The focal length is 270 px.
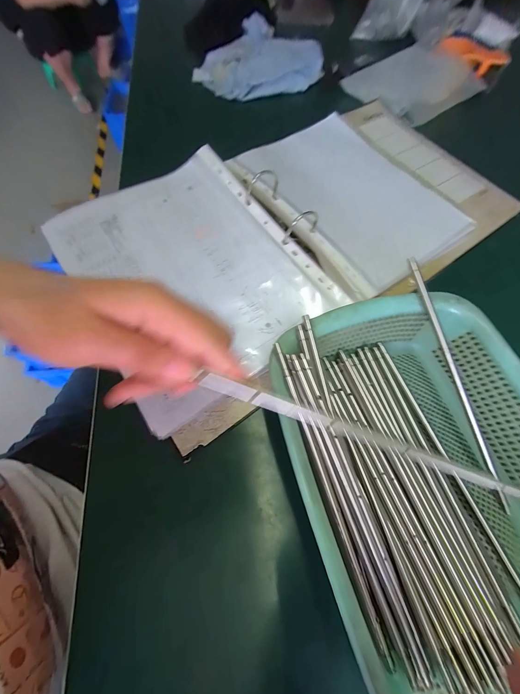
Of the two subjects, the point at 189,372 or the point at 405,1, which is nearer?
the point at 189,372

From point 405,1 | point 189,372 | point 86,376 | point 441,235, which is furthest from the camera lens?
point 405,1

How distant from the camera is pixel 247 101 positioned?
1.631ft

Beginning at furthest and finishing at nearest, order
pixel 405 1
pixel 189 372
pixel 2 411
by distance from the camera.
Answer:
pixel 2 411
pixel 405 1
pixel 189 372

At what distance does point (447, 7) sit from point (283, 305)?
0.878 meters

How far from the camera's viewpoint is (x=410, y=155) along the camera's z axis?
0.452 meters

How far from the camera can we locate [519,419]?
244 mm

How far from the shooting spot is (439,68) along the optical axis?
52.8 centimetres

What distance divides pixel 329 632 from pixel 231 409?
0.197 metres

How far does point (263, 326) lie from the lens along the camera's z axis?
0.295m

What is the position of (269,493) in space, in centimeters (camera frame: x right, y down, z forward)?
(0.9, 13.6, 26.0)

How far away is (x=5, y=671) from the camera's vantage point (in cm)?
16.9

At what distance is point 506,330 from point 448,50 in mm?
567

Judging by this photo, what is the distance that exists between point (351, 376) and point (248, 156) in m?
0.365

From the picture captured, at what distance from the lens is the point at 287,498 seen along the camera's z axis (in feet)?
0.845

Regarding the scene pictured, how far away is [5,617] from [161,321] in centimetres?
21.8

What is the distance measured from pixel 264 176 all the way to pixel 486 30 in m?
0.697

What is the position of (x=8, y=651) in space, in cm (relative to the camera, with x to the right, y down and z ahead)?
(-15.0, 18.1, 17.6)

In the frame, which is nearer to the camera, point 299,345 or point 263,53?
point 299,345

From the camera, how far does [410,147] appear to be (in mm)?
455

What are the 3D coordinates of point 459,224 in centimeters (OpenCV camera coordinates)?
(28.6, -17.6, 37.8)

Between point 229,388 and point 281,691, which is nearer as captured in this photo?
point 229,388

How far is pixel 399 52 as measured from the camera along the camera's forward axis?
0.517 metres
